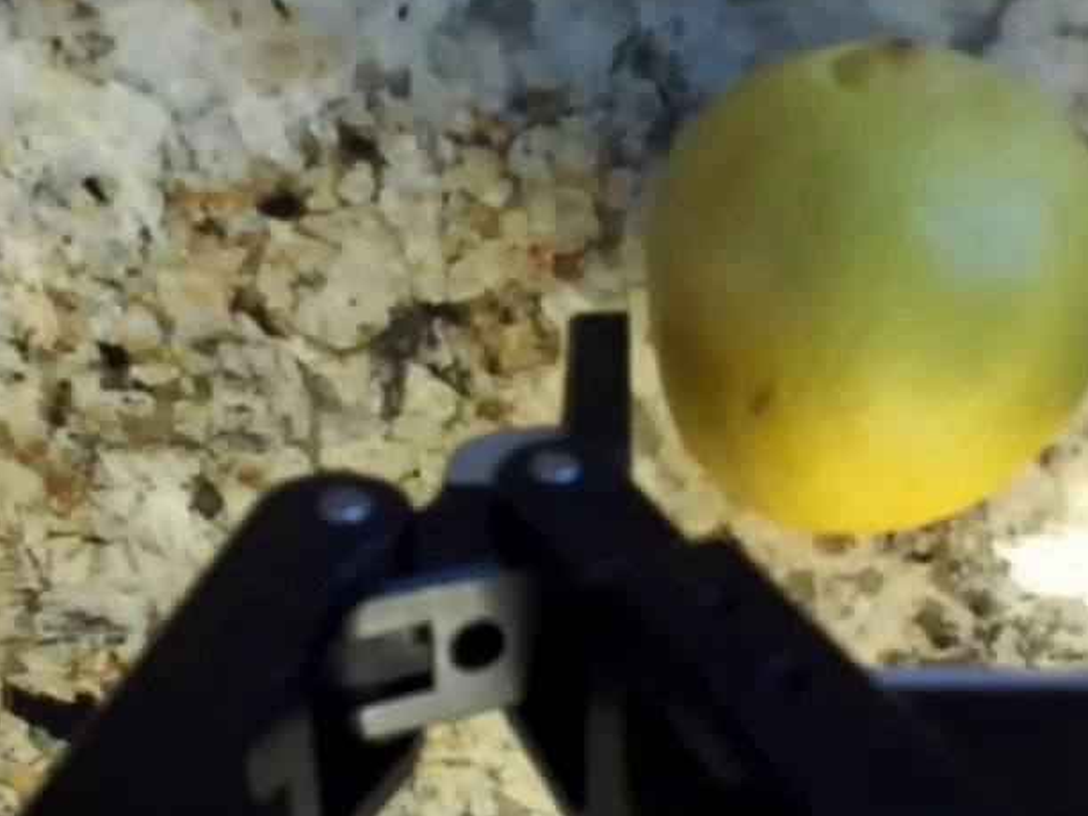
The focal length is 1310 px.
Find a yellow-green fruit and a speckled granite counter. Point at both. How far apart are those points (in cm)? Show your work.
Yellow-green fruit: pixel (882, 289), depth ≈ 13.6 cm
Speckled granite counter: pixel (34, 227), depth ≈ 22.0 cm
Gap in the image plane ≈ 12.8 cm
Depth gap = 22.0 − 13.6 = 8.4 cm
Straight-line distance = √(gap in the image plane² + depth gap²) = √(12.8² + 8.4²) = 15.3 cm
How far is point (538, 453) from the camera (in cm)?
12.3
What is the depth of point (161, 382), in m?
0.23
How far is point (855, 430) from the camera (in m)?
0.14
